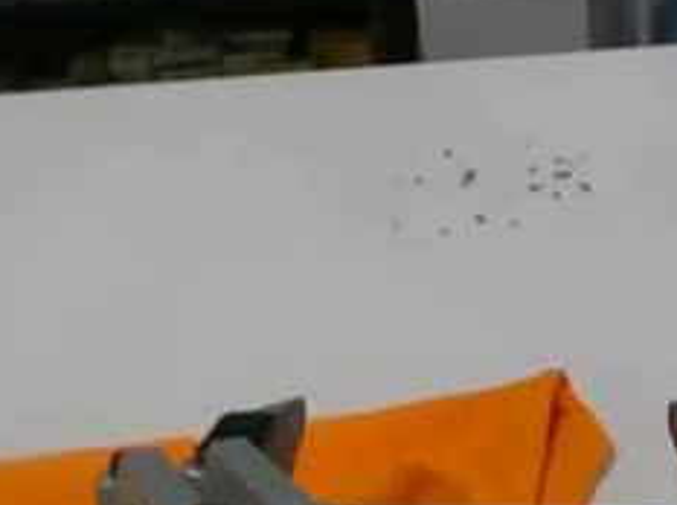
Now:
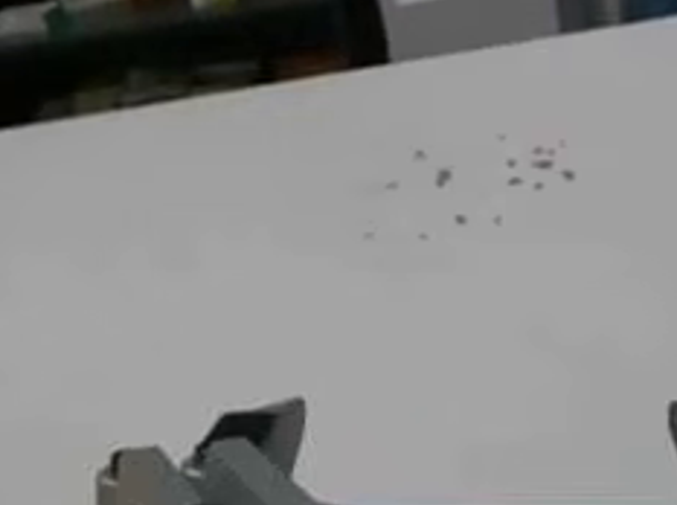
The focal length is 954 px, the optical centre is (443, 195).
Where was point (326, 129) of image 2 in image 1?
[363, 121]
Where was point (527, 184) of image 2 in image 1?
[546, 192]
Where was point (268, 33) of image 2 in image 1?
[303, 7]
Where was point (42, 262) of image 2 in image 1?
[91, 222]
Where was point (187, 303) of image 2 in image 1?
[224, 274]
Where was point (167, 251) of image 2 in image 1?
[208, 223]
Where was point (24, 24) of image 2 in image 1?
out of view
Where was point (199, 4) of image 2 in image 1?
out of view
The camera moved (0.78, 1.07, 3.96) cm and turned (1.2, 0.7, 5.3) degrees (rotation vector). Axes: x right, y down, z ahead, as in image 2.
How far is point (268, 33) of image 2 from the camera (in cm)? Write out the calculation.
Same point in image 1: (303, 7)
Lens distortion: small
Corrected for the turn = (303, 7) rotated by (-1.2, -0.7, -5.3) degrees = (276, 42)
Shift in y = 42 - 33 = 9 px, too small to triangulate
Depth ≈ 199.3 cm
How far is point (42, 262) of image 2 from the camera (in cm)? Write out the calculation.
Same point in image 1: (91, 222)
Lens distortion: small
Corrected for the turn = (91, 222) rotated by (-1.2, -0.7, -5.3) degrees = (82, 275)
Shift in x = 82 - 42 = 40 px
Pixels from centre = 82 - 443 = -361 px
Depth = (focal length * move right - pixels from centre * move ahead) / shift = (954 * 0.78 - (-361) * 3.96) / 40 = (744.12 - (-1429.56)) / 40 = 2173.68 / 40 = 54.3 cm
